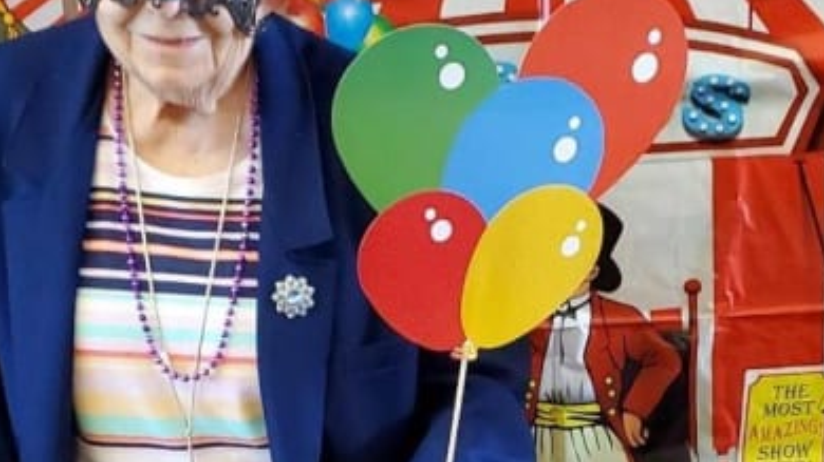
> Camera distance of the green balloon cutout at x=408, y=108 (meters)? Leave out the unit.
1.74
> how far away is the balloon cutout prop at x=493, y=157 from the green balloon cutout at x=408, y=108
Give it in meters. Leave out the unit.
0.08
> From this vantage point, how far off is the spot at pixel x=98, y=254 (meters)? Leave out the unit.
1.83
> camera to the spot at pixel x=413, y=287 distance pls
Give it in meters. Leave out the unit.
1.75
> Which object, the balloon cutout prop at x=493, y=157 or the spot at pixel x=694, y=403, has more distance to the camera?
spot at pixel x=694, y=403
